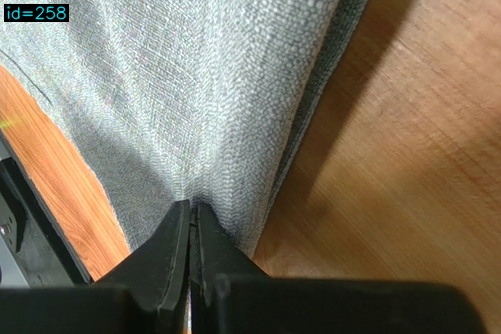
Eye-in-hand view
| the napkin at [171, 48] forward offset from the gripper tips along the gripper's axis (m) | 0.029 |
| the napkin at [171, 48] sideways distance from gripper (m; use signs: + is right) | -0.005 |
